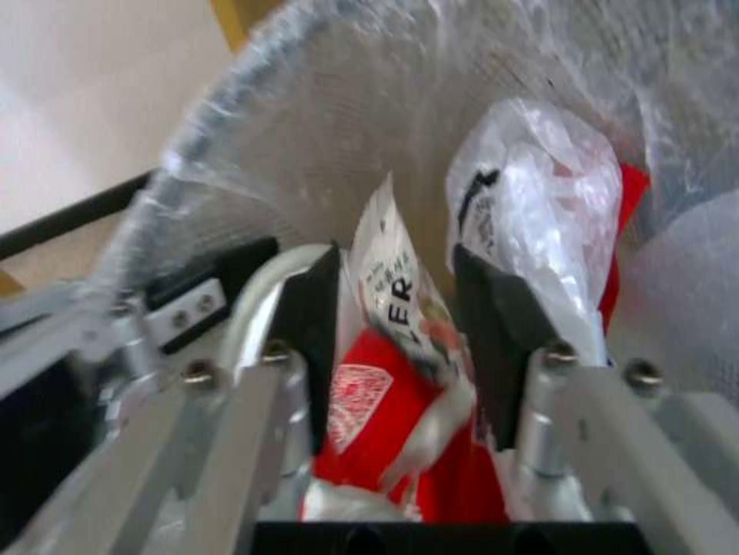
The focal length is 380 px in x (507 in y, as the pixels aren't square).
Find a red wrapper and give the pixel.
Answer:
[369, 409]

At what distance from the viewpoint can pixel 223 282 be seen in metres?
0.16

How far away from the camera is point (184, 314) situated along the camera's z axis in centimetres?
15.4

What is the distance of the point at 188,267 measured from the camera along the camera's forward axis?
6.21 inches

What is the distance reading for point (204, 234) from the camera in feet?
0.52
